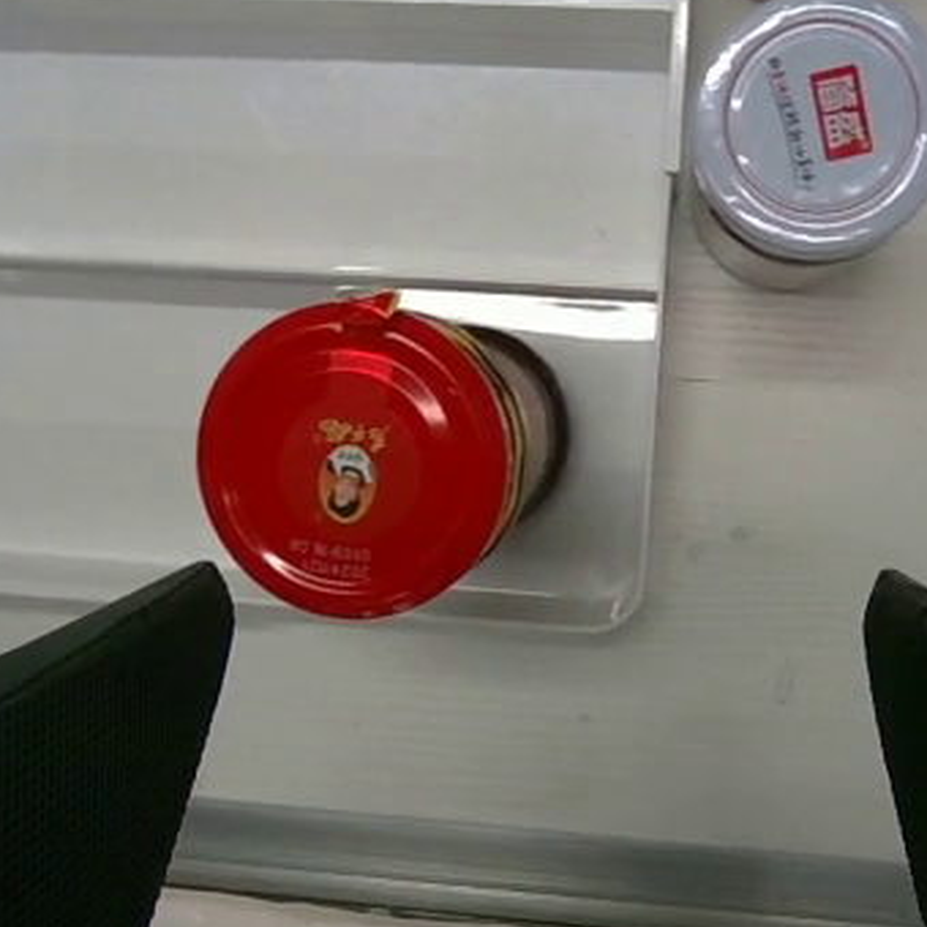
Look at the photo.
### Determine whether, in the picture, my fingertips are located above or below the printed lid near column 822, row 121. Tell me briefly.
In the picture, the fingertips are below the printed lid near column 822, row 121.

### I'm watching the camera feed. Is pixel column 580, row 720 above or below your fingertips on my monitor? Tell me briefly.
In the photo, pixel column 580, row 720 is below the fingertips.

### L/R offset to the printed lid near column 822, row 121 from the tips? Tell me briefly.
0.059 m right, more or less.

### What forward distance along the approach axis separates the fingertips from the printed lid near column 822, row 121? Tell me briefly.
0.136 m more.

